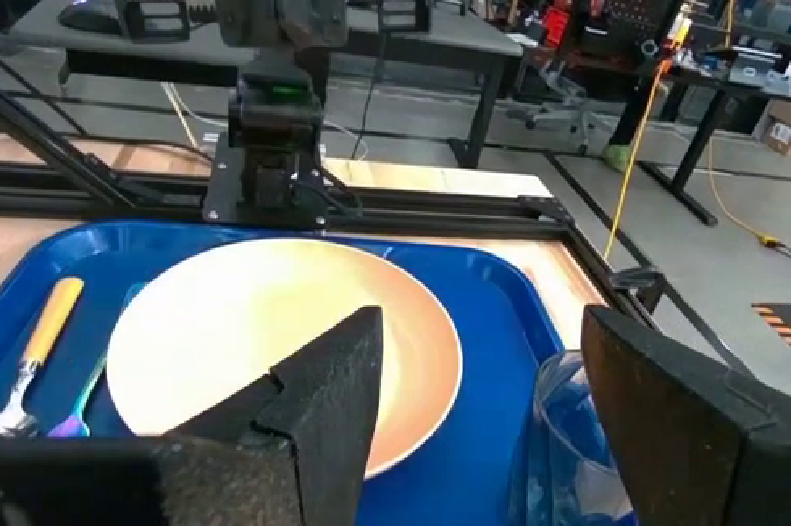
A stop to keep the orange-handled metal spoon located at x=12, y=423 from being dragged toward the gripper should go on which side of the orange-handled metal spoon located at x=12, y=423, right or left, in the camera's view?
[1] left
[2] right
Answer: 2
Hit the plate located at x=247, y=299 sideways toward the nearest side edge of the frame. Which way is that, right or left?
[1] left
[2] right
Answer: 1
